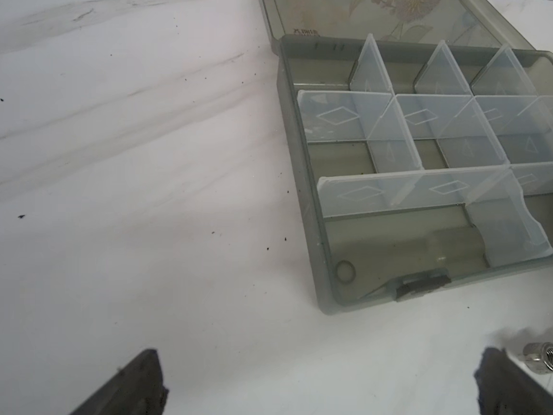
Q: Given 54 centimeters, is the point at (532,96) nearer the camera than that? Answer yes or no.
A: yes
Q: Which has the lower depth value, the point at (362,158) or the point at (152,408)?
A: the point at (152,408)
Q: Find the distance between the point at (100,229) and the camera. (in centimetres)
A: 22.3 centimeters
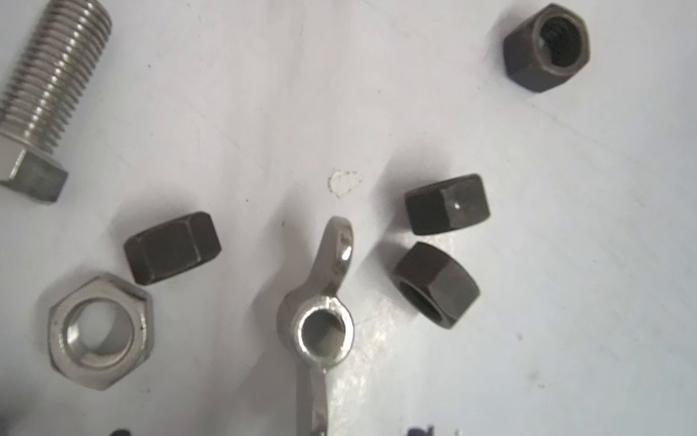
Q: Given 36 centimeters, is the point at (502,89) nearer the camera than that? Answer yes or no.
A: yes
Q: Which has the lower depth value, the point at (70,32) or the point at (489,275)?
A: the point at (70,32)
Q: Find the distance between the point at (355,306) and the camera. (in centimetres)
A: 13.1 centimeters
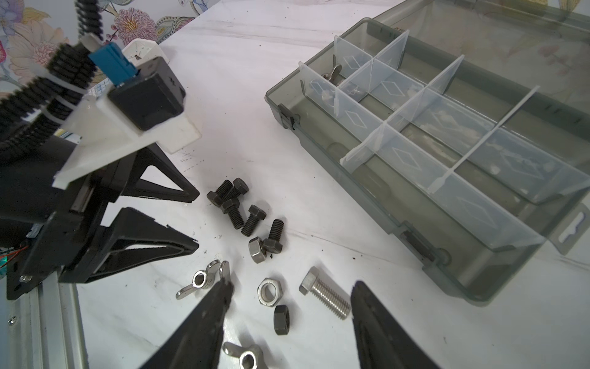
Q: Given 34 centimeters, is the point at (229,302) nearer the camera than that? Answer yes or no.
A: yes
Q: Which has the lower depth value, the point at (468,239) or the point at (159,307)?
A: the point at (468,239)
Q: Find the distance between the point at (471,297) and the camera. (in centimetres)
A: 15.3 centimeters
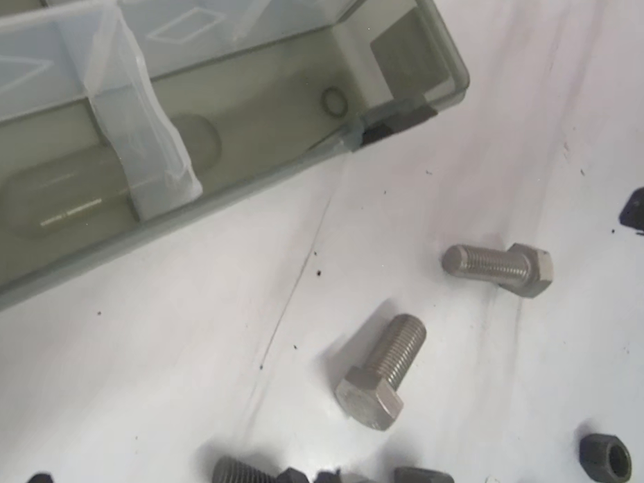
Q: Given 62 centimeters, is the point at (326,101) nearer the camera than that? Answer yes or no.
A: yes
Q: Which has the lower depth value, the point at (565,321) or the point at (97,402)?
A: the point at (97,402)
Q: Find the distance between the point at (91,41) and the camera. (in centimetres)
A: 13.8 centimeters
